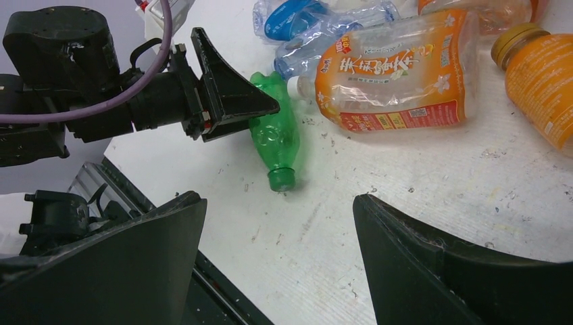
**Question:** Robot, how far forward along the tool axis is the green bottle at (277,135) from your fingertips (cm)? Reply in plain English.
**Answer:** Measured along the approach axis, the fingertips are short of the green bottle at (277,135) by 16.6cm.

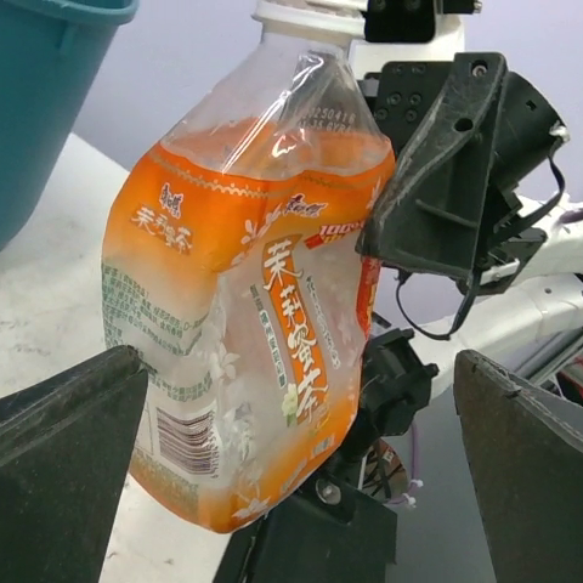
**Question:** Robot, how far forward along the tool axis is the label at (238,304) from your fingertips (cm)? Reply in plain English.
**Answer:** Measured along the approach axis, the fingertips are short of the label at (238,304) by 1.0cm.

